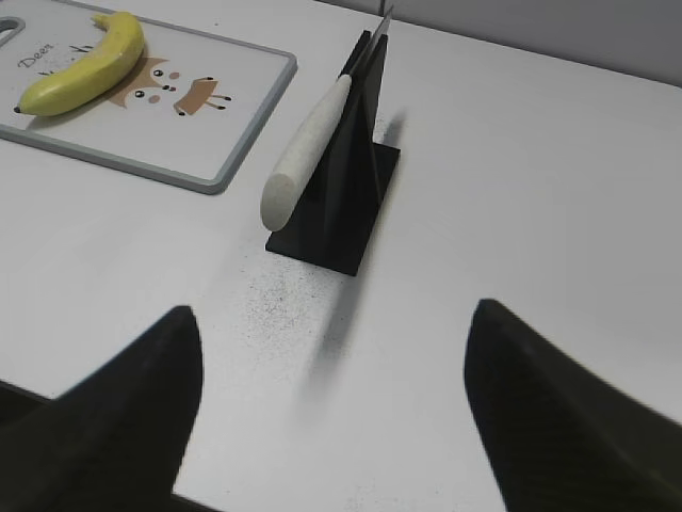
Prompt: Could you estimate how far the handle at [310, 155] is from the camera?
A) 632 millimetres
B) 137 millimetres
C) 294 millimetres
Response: C

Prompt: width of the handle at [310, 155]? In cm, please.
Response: 2.0 centimetres

